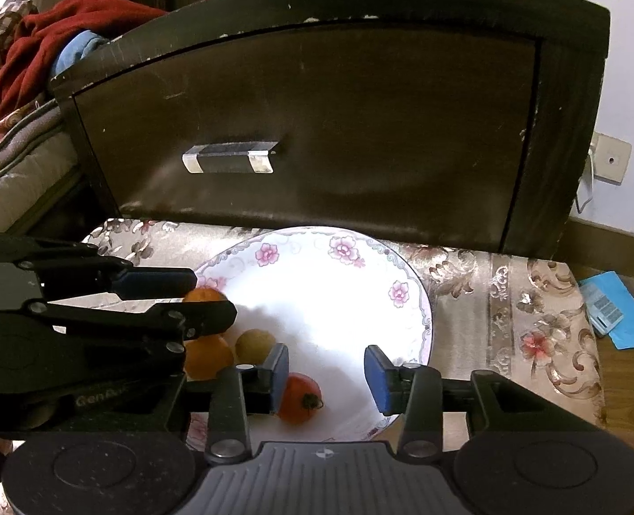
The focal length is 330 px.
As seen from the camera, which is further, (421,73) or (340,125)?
(340,125)

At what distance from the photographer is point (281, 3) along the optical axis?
0.546ft

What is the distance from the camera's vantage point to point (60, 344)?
0.08 metres

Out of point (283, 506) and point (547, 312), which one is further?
point (547, 312)

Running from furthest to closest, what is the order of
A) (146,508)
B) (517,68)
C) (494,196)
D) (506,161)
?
(494,196) → (506,161) → (517,68) → (146,508)

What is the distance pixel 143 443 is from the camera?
0.168 feet

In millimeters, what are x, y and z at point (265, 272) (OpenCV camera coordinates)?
(-41, 11, 259)

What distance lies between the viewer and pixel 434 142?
203mm

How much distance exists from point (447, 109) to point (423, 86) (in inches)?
0.84

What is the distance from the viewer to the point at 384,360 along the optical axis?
11.0 centimetres

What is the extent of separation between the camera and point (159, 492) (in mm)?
39

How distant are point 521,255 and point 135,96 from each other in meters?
0.38

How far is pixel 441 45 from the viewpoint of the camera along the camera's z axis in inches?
6.19

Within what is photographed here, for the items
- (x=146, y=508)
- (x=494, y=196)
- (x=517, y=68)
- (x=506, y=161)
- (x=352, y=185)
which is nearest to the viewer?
(x=146, y=508)

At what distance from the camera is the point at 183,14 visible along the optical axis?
18.6 centimetres

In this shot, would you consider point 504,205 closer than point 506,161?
No

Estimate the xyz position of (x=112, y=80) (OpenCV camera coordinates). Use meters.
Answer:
(-0.206, -0.180, 0.248)

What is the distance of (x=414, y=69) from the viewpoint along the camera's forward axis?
0.17m

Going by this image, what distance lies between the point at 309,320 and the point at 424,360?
0.09 metres

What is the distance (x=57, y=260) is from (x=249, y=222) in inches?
8.17

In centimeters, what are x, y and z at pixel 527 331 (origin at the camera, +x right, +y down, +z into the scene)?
(14.5, 5.0, 18.9)

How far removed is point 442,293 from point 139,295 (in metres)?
0.20

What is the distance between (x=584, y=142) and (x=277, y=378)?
22.7cm
